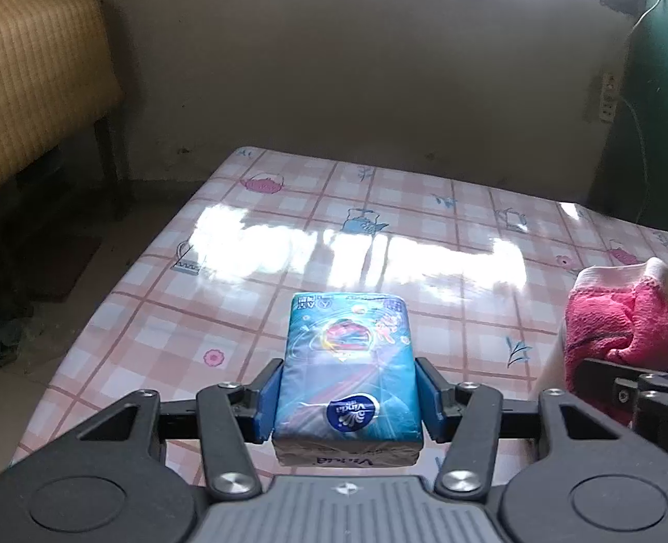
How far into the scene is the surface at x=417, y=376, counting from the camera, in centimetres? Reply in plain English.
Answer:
Seen from the camera, the surface at x=417, y=376 lies at a depth of 13.5 cm.
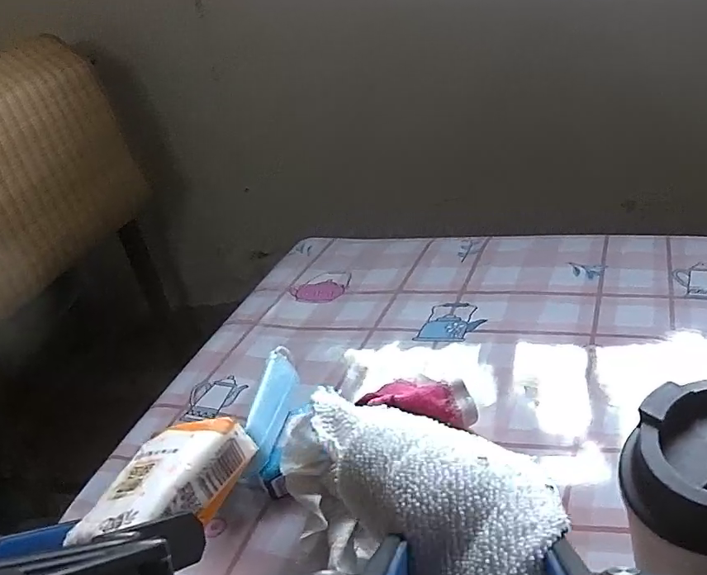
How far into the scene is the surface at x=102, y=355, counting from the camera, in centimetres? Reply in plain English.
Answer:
Seen from the camera, the surface at x=102, y=355 lies at a depth of 159.9 cm.
